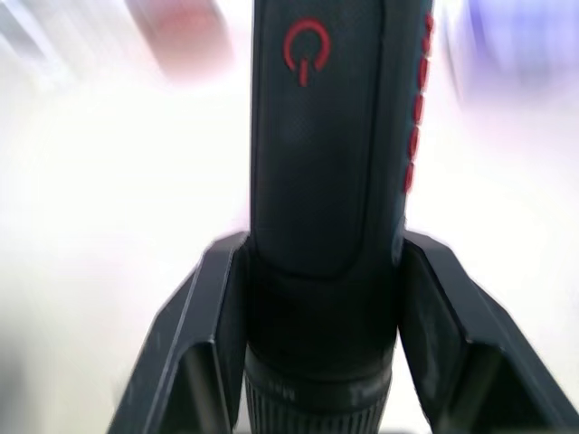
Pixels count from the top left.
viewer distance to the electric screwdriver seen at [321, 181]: 6.9 centimetres
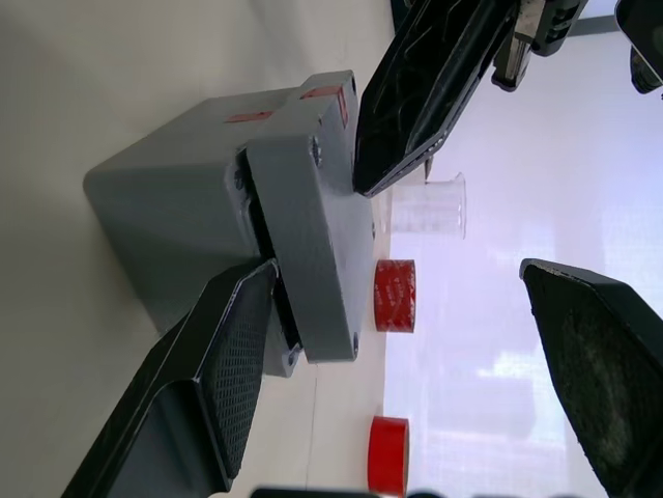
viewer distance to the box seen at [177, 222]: 9.8 centimetres
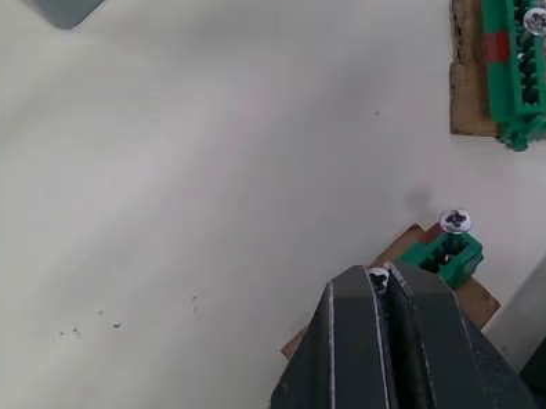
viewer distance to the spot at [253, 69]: 14.6 centimetres
